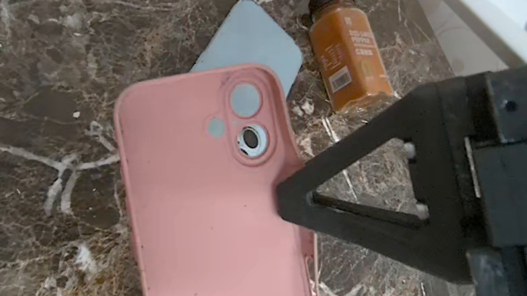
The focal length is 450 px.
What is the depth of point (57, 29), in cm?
27.8
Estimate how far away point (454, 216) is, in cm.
15.1
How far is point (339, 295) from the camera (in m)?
0.329
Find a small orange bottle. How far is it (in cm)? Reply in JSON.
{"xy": [350, 56], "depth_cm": 38.9}
